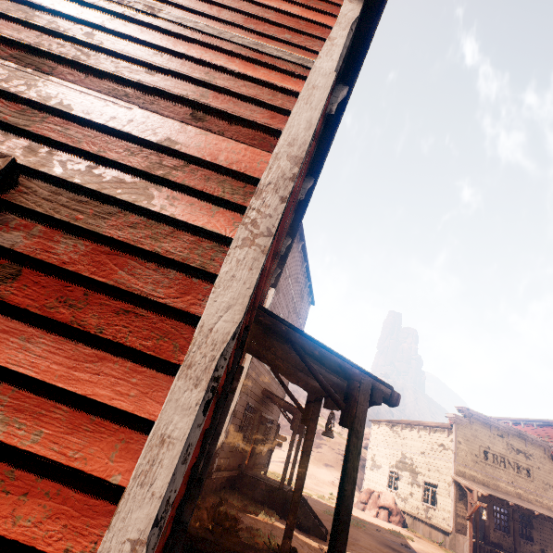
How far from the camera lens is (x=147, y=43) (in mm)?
2067

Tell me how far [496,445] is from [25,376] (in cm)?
3033

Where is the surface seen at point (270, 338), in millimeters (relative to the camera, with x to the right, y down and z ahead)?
(-110, 1106, 5272)

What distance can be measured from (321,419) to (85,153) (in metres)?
60.7

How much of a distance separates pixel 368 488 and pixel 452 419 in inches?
330

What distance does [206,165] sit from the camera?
1.68 m

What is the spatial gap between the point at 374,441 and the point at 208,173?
110ft

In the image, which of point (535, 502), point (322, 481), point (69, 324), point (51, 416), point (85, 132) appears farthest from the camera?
point (322, 481)

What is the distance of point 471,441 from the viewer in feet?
72.3

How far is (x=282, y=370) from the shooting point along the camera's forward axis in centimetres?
612

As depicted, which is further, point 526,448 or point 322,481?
point 322,481

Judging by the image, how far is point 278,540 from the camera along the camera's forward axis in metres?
7.79

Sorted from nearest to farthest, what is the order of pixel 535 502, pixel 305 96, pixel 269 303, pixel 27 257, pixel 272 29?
1. pixel 27 257
2. pixel 305 96
3. pixel 272 29
4. pixel 269 303
5. pixel 535 502

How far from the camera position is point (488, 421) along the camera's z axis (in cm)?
2289

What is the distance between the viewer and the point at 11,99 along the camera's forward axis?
1.67m

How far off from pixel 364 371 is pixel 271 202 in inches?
140

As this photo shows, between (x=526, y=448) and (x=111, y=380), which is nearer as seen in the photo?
(x=111, y=380)

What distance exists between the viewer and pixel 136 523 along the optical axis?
94 cm

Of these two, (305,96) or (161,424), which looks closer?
(161,424)

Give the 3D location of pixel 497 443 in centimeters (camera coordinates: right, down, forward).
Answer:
(1664, 1257, 2268)

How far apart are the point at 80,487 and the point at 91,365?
40 centimetres

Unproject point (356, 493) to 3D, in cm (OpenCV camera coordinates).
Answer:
(850, 2331, 3192)

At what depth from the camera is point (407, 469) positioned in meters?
24.3
